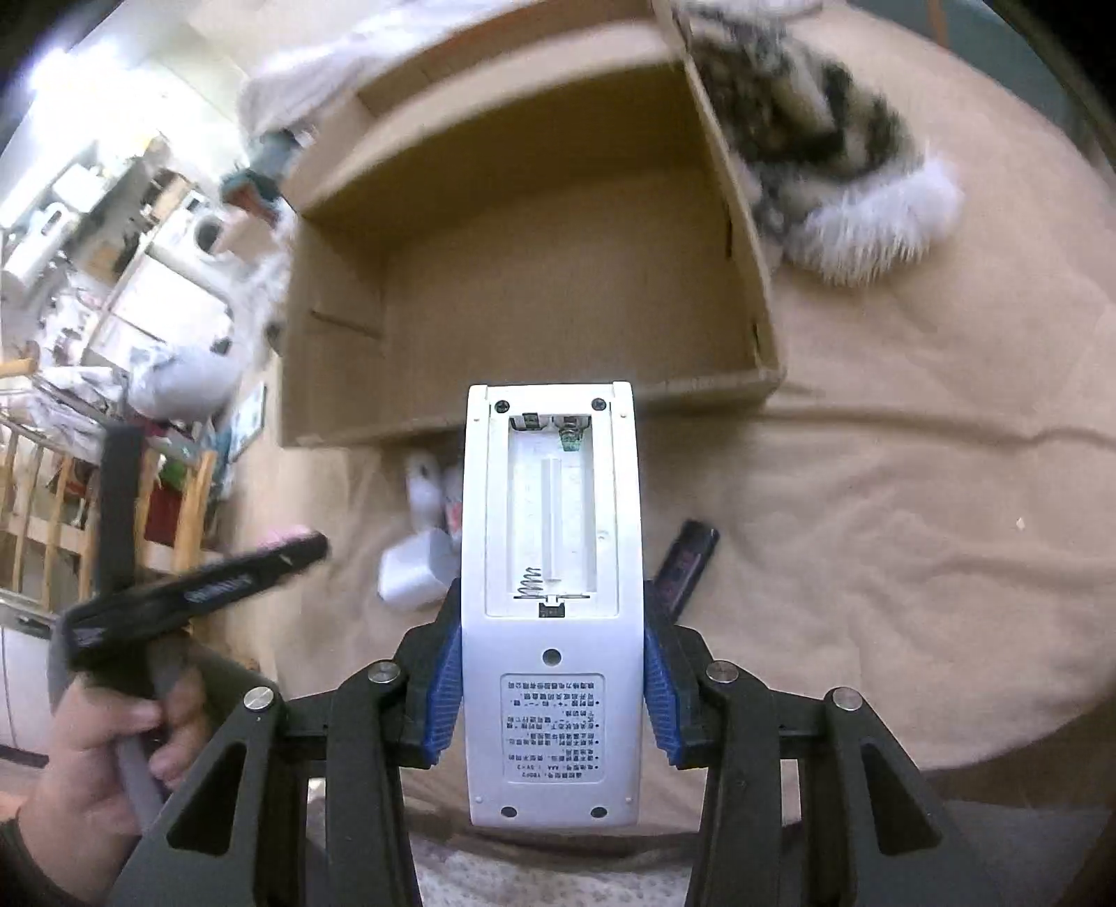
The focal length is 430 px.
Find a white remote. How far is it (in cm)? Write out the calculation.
Location: (552, 543)
Edges: (461, 608), (642, 604)
Size in the image = √((642 − 461)² + (608 − 604)²) = 181 px
Real size ≈ 4.4 cm
Depth = focal length × real size ÷ size in the image = 430 × 4.4 ÷ 181 = 10.5 cm
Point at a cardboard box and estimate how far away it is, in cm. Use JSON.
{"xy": [532, 209], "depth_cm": 25.6}
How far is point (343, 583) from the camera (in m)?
0.273
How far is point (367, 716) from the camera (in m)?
0.063
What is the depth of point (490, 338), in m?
0.271
